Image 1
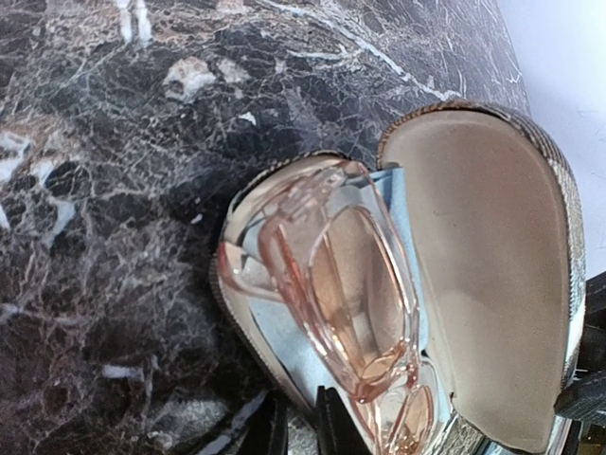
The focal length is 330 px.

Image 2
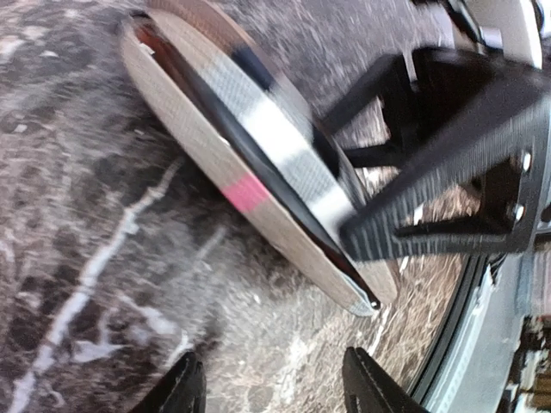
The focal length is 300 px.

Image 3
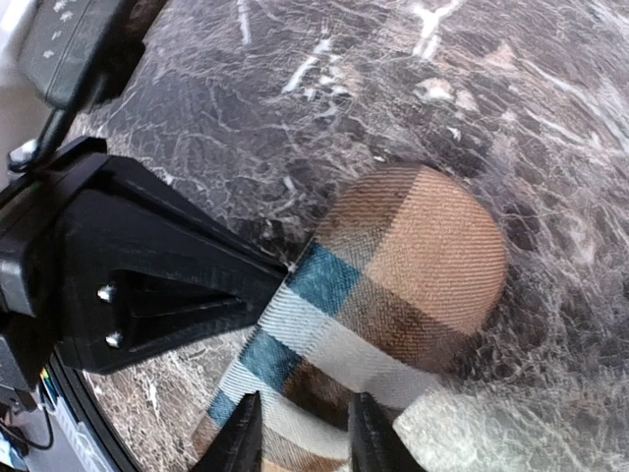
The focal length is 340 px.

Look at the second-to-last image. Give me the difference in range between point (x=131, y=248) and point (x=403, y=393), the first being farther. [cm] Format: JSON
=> {"answer_cm": 4.4}
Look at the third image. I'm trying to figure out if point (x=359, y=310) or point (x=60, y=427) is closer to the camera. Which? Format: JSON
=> {"answer": "point (x=359, y=310)"}
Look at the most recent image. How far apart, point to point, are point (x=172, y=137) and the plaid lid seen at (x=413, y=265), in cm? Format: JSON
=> {"answer_cm": 18.6}
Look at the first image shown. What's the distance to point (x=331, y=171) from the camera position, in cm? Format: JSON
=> {"answer_cm": 8.7}
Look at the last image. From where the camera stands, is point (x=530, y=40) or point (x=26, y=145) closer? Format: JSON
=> {"answer": "point (x=26, y=145)"}
